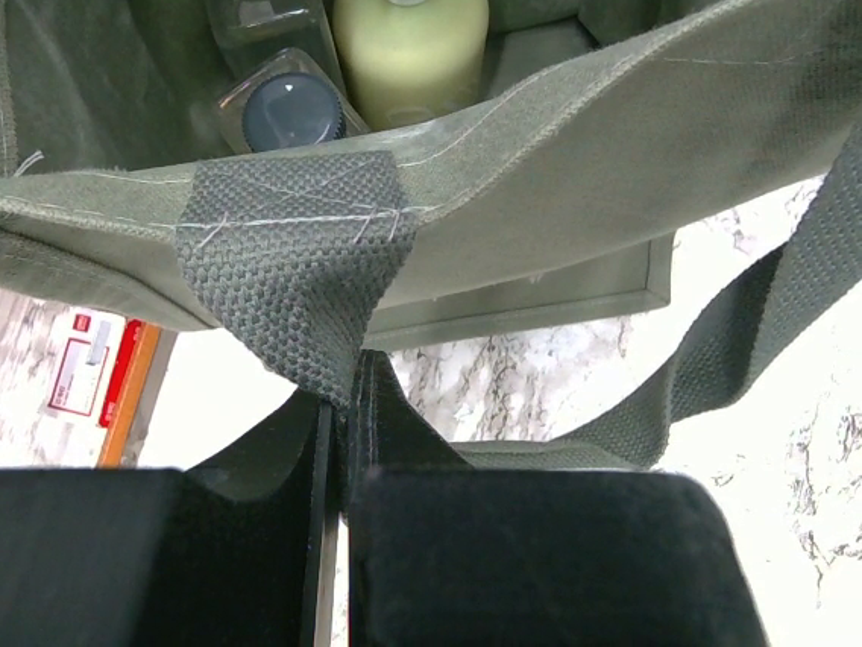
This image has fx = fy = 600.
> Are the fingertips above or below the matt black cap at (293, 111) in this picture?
In the picture, the fingertips are below the matt black cap at (293, 111).
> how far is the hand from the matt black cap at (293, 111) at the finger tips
The gap is 3.9 in.
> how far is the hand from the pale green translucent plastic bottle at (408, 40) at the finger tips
The gap is 7.2 in.
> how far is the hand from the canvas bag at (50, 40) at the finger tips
The gap is 4.5 in.
